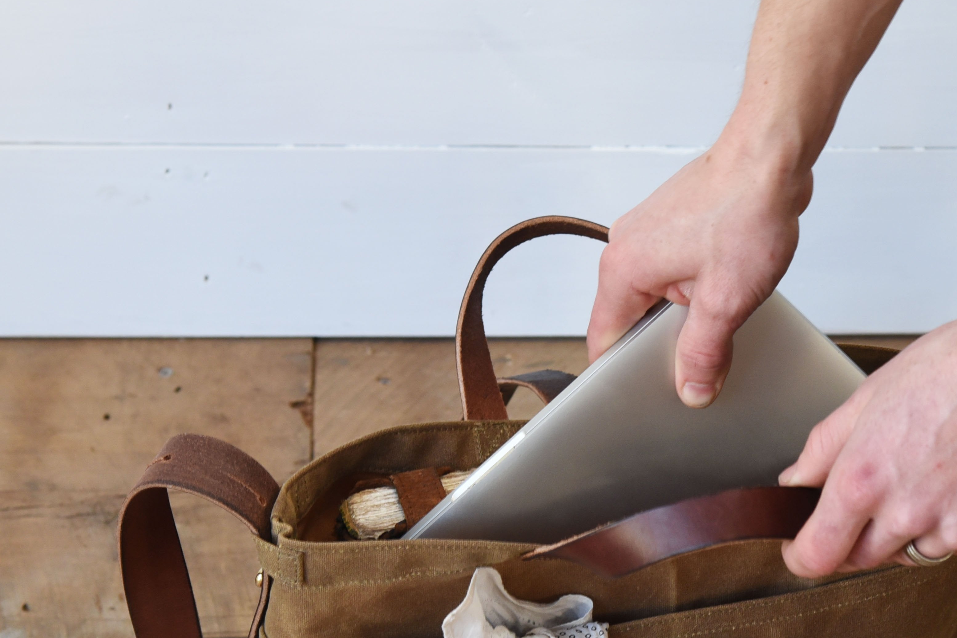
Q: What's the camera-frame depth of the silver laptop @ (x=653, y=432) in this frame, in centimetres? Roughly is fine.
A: Depth: 81cm.
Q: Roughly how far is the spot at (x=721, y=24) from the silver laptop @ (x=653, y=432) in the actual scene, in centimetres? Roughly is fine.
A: I get 47cm.
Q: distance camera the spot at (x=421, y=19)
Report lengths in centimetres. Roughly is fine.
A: 116cm, roughly.
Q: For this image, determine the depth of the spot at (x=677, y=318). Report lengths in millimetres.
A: Approximately 797mm.
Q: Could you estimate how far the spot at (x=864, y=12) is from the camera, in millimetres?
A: About 831mm from the camera.
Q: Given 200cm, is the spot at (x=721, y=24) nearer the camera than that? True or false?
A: true
